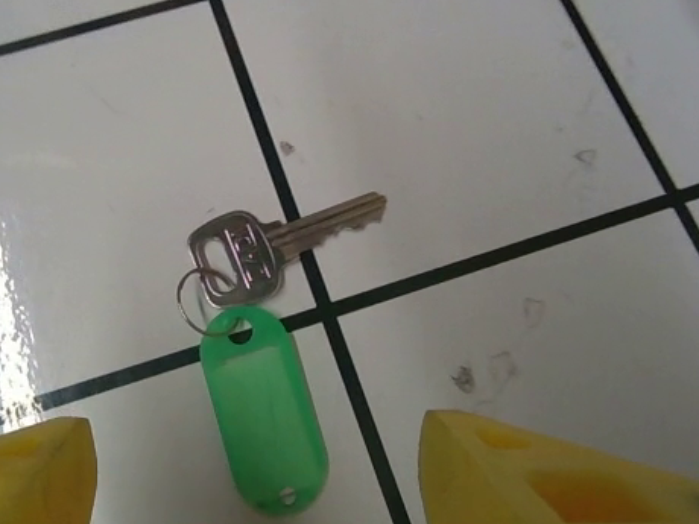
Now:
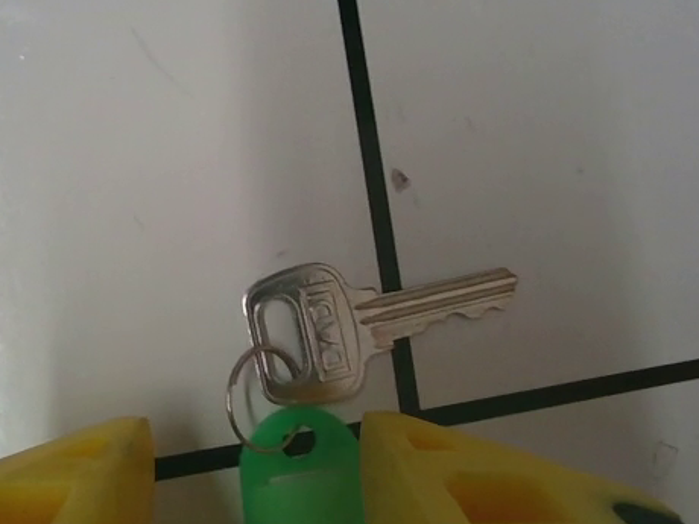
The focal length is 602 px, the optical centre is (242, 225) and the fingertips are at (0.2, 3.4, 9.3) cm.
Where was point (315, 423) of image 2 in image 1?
[251, 317]
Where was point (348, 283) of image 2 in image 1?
[260, 221]
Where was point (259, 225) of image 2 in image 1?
[191, 193]
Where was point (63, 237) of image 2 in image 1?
[61, 224]
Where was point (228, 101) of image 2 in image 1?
[160, 119]
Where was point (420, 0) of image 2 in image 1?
[279, 32]
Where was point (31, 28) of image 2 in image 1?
[28, 99]
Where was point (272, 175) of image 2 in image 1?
[196, 160]
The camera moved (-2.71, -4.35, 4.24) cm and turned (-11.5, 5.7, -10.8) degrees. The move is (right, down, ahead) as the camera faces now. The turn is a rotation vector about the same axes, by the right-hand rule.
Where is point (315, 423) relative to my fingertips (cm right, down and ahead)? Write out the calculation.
In image 1: (251, 317)
Lens distortion: small
Corrected for the turn = (251, 317) rotated by (11.5, -5.7, 10.8) degrees = (185, 191)
Shift in y = 191 - 423 = -232 px
Pixels from centre = 191 - 225 = -34 px
Depth = (focal length * move down - pixels from centre * move ahead) / shift = (602 * (-4.35) - (-34) * 4.24) / (-232) = (-2618.7 - (-144.16)) / (-232) = -2474.54 / (-232) = 10.7 cm
Right of the camera = (x - centre x) * depth / focal length = (315 - 242) * 10.7 / 602 = 1.3 cm
Down from the camera = (y - centre y) * depth / focal length = (423 - 225) * 10.7 / 602 = 3.5 cm
From the fingertips = (right, down, depth) - fingertips = (1.3, 3.5, 10.7) - (0.2, 3.4, 9.3) = (1.1, 0.1, 1.4) cm
Between the fingers? maybe
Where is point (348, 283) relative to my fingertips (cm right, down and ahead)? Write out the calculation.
In image 1: (260, 221)
Lens distortion: small
Corrected for the turn = (260, 221) rotated by (11.5, -5.7, 10.8) degrees = (212, 97)
Shift in y = 97 - 283 = -186 px
Pixels from centre = 97 - 225 = -128 px
Depth = (focal length * move down - pixels from centre * move ahead) / shift = (602 * (-4.35) - (-128) * 4.24) / (-186) = (-2618.7 - (-542.72)) / (-186) = -2075.98 / (-186) = 11.2 cm
Right of the camera = (x - centre x) * depth / focal length = (348 - 242) * 11.2 / 602 = 2.0 cm
Down from the camera = (y - centre y) * depth / focal length = (283 - 225) * 11.2 / 602 = 1.1 cm
From the fingertips = (right, down, depth) - fingertips = (2.0, 1.1, 11.2) - (0.2, 3.4, 9.3) = (1.8, -2.3, 1.9) cm
Between the fingers? no
